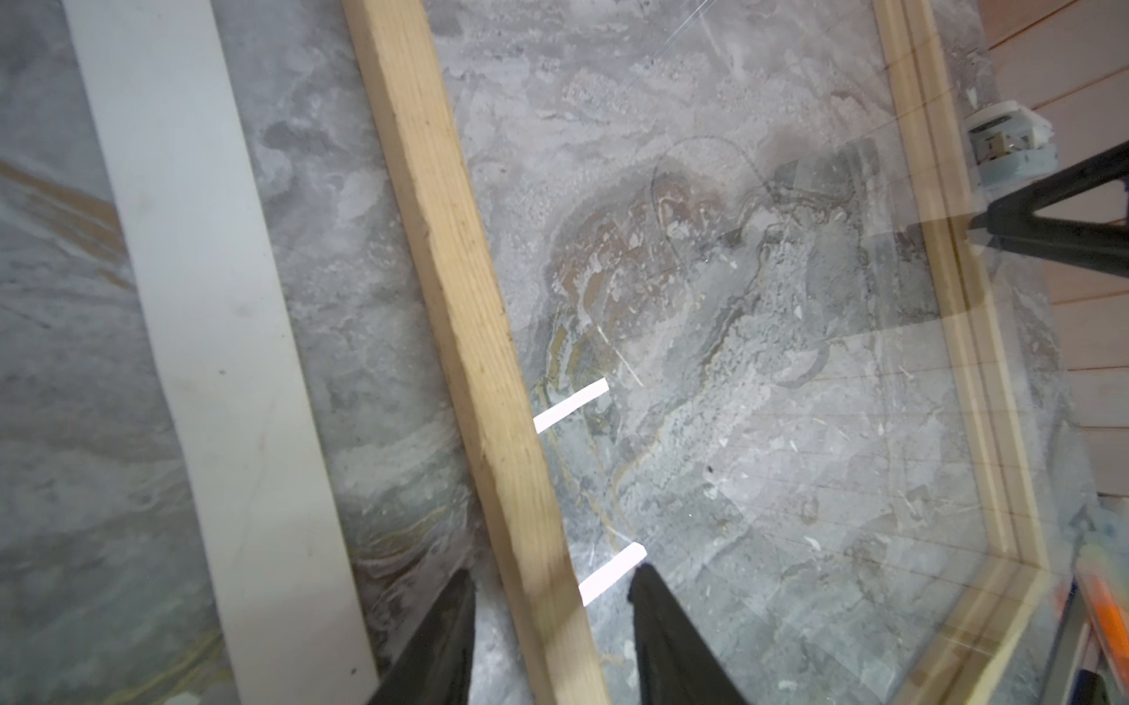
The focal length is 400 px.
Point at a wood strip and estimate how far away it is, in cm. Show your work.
Position in the image: (397, 60)
Endpoints: (442, 360), (511, 341)
Span in the image = √((511 − 442)² + (360 − 341)²) = 72 px
Physical span ≈ 1.9 cm
Depth = focal length × physical span / span in the image = 400 × 1.9 / 72 = 10.6 cm
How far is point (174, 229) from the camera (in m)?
0.086
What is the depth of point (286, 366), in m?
0.093
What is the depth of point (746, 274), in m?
0.172
